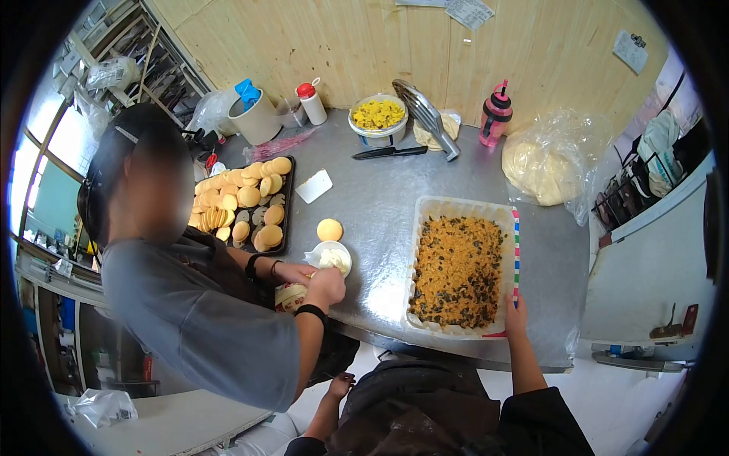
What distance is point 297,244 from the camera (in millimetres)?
746

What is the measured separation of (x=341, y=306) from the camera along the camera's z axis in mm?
661

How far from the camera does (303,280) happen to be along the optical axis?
20.48 inches

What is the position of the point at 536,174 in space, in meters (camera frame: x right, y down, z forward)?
(0.549, -0.167, 0.598)

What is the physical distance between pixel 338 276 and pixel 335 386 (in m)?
0.345

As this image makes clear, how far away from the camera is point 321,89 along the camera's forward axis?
82.7 cm

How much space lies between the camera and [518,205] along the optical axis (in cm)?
65.2

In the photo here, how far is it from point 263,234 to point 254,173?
27.7 centimetres

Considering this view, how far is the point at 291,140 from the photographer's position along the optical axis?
0.888 metres

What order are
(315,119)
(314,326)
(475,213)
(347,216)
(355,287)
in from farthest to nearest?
(315,119) > (347,216) > (355,287) > (475,213) > (314,326)

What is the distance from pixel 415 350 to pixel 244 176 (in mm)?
880

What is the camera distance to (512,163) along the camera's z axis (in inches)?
24.96

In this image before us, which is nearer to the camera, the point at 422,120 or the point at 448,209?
the point at 448,209

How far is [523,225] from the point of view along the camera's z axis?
2.070ft

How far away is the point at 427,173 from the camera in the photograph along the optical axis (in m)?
0.740

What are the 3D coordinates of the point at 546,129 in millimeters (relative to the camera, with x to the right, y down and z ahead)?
(545, -294, 508)

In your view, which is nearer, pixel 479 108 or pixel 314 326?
pixel 314 326

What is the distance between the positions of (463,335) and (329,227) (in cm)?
48.9

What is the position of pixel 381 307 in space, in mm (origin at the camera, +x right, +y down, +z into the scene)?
(45, 234, 643)

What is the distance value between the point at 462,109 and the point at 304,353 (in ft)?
2.828

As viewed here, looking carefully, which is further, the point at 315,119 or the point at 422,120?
the point at 315,119

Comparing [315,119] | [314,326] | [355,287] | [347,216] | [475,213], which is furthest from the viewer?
[315,119]

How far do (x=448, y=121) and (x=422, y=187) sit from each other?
275 mm
